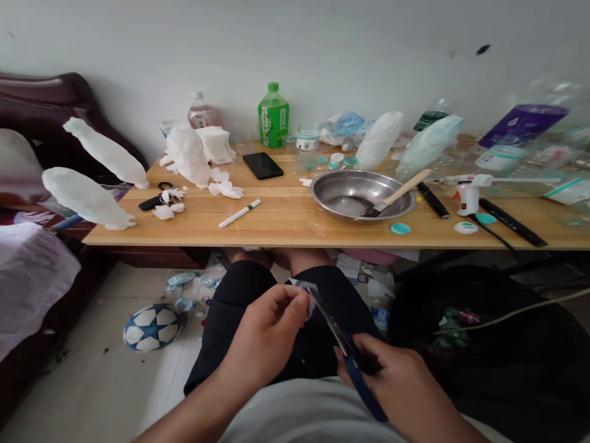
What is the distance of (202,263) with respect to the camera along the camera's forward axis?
0.94 m

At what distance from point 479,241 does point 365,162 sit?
305 mm

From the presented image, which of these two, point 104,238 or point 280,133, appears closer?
point 104,238

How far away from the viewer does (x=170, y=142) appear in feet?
1.12

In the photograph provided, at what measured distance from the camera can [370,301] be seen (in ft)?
3.24

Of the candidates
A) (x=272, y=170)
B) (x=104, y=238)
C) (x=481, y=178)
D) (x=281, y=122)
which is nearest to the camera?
(x=104, y=238)

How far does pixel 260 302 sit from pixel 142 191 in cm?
49.7

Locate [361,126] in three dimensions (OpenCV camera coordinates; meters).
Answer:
(0.176, -0.343, 0.565)

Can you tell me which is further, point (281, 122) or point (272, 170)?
point (272, 170)

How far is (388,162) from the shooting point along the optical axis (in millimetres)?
636

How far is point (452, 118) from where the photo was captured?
0.42 meters

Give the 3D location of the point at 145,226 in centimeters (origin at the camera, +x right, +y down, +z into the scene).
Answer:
(-32.5, 1.5, 38.0)

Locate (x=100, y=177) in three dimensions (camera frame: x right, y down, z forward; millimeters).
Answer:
(-887, -270, 761)

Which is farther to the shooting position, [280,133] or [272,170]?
[272,170]

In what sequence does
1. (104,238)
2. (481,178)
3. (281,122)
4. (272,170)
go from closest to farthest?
(104,238)
(481,178)
(281,122)
(272,170)

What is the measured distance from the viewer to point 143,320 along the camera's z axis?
652 millimetres

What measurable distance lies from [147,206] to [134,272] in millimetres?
886

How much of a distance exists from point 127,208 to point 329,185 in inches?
19.10

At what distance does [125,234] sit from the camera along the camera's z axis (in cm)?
36.0

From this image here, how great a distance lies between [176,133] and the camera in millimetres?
329

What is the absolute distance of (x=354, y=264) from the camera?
1116 millimetres

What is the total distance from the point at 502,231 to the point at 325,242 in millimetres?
358

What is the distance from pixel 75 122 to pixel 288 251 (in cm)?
64.5
